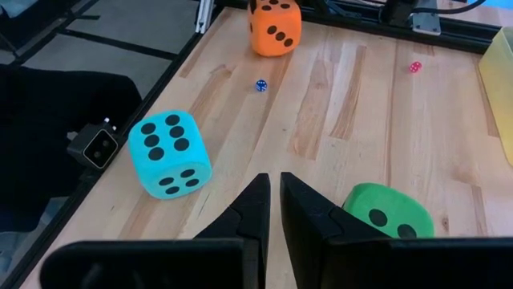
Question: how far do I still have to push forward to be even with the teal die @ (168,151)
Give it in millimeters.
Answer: Approximately 169 millimeters.

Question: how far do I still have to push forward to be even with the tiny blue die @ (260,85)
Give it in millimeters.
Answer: Approximately 348 millimeters.

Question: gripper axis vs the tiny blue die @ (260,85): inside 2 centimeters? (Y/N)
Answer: Y.

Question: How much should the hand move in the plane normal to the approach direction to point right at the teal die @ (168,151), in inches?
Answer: Left by 4.1 inches and down by 2.1 inches.

